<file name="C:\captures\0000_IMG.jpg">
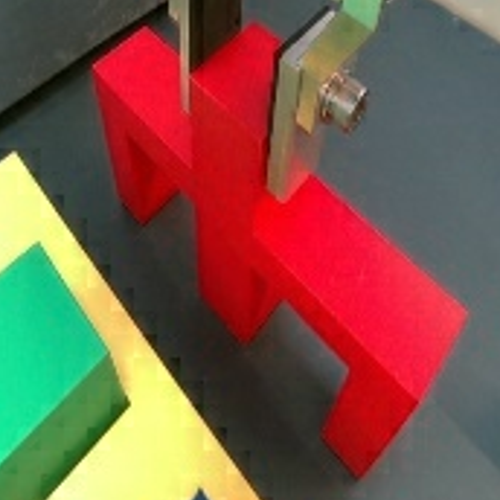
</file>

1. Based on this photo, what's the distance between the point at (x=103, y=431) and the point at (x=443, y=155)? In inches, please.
8.7 inches
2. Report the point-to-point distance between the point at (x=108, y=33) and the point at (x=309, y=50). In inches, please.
8.4 inches
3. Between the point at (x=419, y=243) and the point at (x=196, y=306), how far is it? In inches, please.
4.7 inches
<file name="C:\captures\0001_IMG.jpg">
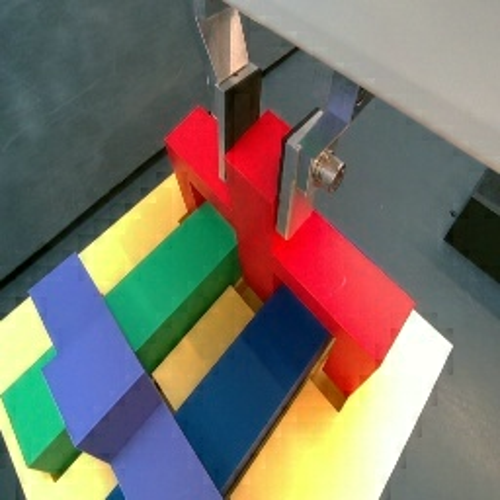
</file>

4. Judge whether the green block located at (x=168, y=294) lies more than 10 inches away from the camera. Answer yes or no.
No
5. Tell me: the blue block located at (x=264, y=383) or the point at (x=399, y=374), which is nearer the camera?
The blue block located at (x=264, y=383)
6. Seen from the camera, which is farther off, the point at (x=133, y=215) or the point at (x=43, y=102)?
The point at (x=43, y=102)
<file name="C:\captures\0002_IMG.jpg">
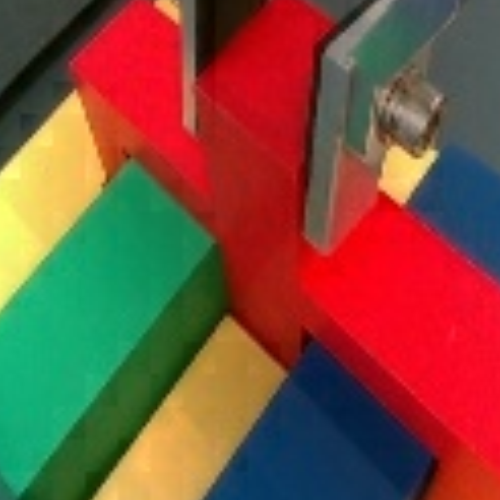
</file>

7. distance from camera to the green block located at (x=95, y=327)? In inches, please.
6.9 inches
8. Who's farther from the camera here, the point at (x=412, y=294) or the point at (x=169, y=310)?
The point at (x=169, y=310)
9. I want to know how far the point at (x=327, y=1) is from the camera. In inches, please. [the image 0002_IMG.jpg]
13.2 inches
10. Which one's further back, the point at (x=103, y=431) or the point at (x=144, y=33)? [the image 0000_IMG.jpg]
The point at (x=144, y=33)
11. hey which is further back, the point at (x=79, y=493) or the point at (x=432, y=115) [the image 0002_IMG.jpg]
The point at (x=79, y=493)
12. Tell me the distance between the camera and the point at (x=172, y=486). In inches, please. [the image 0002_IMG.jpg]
7.1 inches
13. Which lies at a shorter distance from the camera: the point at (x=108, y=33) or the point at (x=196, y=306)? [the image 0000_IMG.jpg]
The point at (x=196, y=306)
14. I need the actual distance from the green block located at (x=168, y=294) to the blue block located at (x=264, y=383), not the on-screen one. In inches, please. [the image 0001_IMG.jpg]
2.9 inches
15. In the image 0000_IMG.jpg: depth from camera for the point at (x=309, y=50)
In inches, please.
4.6 inches
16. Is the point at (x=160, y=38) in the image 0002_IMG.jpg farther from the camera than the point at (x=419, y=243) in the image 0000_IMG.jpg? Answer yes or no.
No
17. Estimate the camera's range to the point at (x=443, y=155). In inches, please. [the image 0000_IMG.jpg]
10.7 inches
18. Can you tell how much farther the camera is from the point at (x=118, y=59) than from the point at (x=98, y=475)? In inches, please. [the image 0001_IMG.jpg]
5.9 inches
